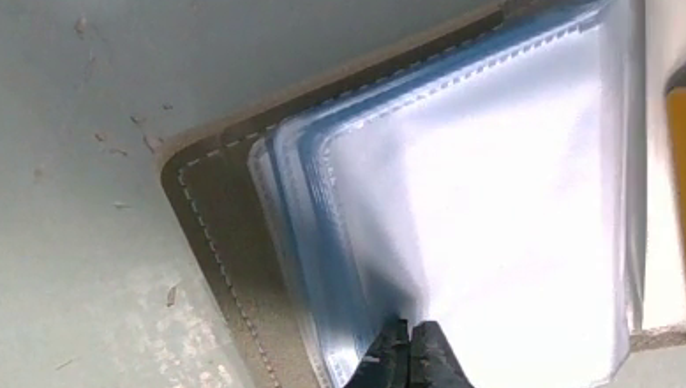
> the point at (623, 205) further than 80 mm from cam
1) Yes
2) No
1)
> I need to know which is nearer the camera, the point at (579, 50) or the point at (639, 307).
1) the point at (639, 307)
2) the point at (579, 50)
2)
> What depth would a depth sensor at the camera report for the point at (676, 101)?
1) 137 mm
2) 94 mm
1)
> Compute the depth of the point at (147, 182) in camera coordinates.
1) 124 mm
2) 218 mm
1)
